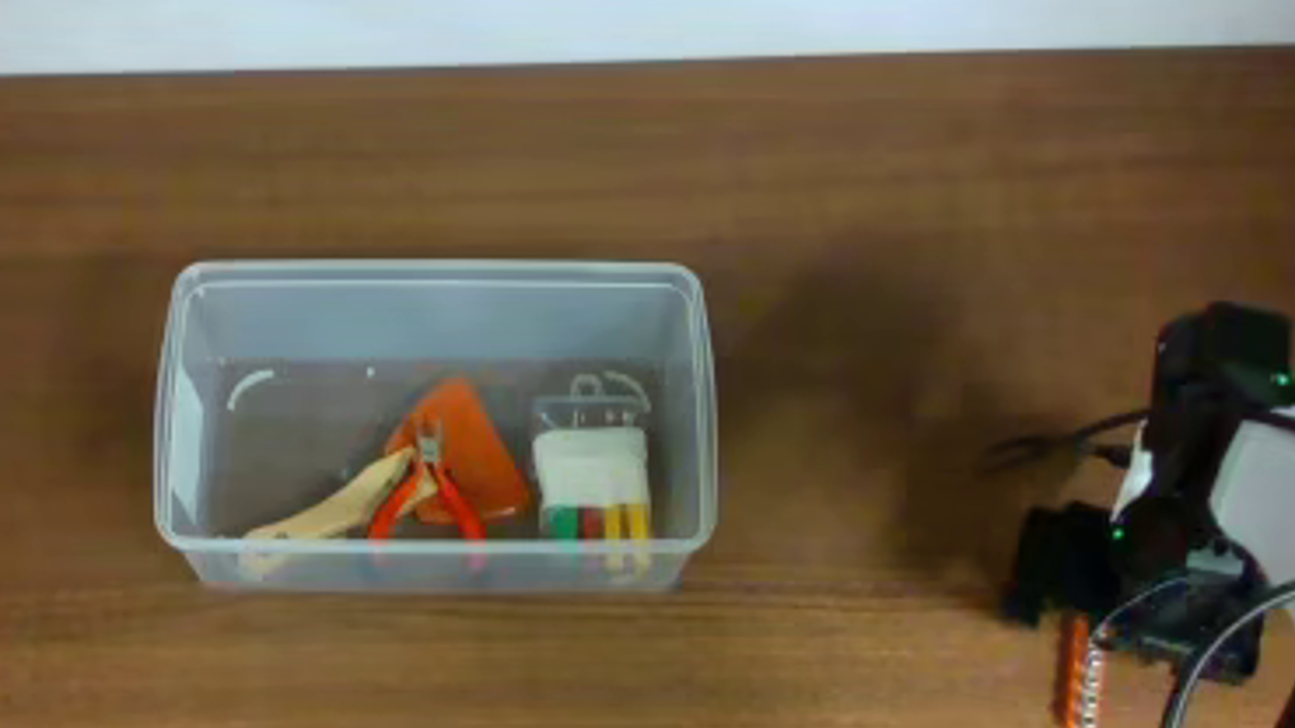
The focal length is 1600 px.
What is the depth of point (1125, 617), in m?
0.84
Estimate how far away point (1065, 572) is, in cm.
85.6
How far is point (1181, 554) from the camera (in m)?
0.77
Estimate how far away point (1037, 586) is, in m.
0.88
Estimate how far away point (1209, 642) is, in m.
0.83
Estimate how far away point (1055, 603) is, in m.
0.85
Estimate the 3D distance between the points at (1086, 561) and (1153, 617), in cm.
4.7
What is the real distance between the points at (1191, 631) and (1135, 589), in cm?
5.0
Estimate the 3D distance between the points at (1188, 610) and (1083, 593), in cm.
5.2
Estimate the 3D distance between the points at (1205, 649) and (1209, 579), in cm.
6.8
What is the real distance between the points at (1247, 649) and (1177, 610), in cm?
6.7
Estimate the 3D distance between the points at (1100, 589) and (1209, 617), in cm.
5.6
